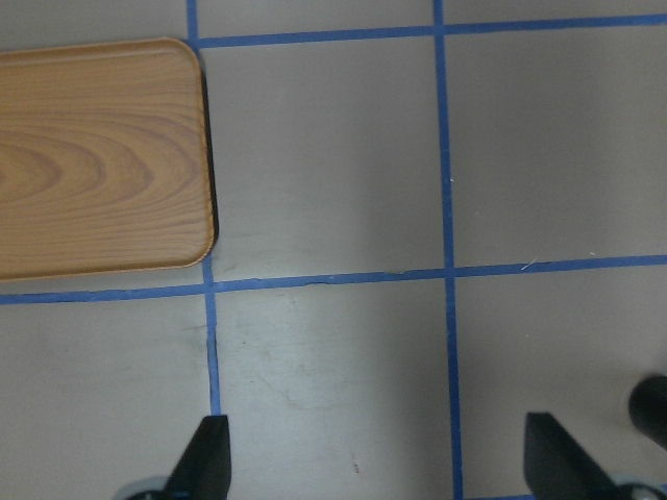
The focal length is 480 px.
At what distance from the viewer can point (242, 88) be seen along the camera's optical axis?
1.566 feet

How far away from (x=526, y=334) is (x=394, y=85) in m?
0.284

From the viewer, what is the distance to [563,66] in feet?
1.573

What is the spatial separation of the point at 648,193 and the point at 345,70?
1.080 feet

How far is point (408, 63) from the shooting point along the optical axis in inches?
18.82

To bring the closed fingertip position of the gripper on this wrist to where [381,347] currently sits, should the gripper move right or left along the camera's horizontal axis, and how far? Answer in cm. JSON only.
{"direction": "right", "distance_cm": 3.4}

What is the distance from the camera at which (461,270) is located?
48.8 centimetres

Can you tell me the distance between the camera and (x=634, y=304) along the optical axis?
49.2cm

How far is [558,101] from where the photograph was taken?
481 millimetres

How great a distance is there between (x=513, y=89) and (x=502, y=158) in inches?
2.74

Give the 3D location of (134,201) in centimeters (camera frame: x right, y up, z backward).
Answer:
(-19.9, 5.0, -47.9)

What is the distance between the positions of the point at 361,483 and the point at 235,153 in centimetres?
36.0

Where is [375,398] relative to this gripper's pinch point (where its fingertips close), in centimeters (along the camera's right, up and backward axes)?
(2.8, -9.2, -33.3)

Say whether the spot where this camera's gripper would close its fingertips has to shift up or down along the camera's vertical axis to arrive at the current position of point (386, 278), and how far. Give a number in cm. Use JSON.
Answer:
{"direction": "up", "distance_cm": 3.1}

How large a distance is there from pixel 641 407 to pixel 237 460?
0.411 meters

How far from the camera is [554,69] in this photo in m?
0.480

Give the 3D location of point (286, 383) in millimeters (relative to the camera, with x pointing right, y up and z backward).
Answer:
(-51, -134, -492)

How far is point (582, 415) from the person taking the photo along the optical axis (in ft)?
1.632

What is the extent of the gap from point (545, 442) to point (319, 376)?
0.376 m

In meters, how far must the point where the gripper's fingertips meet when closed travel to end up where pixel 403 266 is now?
0.335

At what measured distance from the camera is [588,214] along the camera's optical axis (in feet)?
1.597

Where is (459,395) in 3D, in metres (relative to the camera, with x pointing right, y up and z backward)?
(0.126, -0.147, -0.494)
